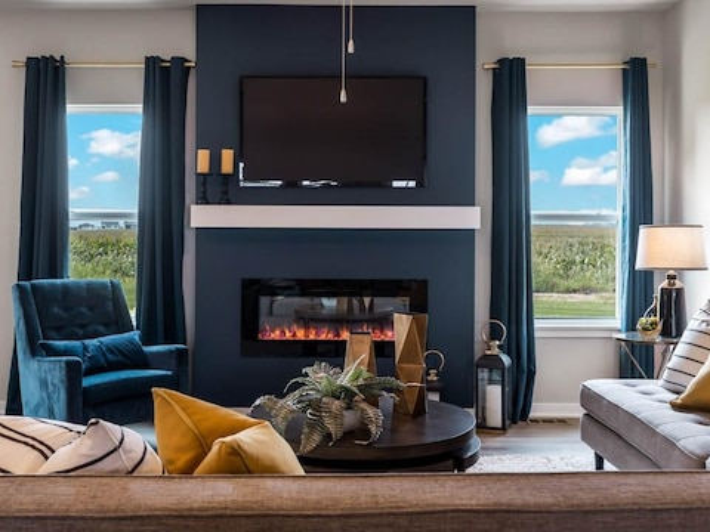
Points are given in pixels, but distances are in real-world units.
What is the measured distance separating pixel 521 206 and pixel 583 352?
1135 millimetres

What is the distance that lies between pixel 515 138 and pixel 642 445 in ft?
8.30

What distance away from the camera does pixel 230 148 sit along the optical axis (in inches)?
189

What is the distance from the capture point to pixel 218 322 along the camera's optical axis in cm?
481

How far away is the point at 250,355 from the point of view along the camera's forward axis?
482 centimetres

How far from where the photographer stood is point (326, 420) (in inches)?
98.8

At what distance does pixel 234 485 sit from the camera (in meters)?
1.11

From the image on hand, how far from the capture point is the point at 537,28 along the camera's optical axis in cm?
497

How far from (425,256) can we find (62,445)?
144 inches

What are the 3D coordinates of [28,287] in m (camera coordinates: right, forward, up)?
(-1.89, 4.11, -0.12)

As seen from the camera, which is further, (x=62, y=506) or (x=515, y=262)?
(x=515, y=262)

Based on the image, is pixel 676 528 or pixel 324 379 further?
pixel 324 379

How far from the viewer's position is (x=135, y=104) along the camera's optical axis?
490cm

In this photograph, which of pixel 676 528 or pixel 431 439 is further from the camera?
pixel 431 439

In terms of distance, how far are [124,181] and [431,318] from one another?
92.0 inches

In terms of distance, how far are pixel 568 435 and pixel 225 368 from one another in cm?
226

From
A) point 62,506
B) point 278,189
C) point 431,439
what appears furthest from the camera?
point 278,189

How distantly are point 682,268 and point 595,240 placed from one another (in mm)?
1086

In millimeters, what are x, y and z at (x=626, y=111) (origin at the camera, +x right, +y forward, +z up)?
(1850, 4910, 1054)

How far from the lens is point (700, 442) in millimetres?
2528

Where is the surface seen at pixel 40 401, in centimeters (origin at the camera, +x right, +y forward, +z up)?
(-171, 386, -74)

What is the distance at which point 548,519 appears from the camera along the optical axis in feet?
3.47

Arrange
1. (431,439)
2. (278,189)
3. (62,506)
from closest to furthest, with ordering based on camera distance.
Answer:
(62,506) → (431,439) → (278,189)
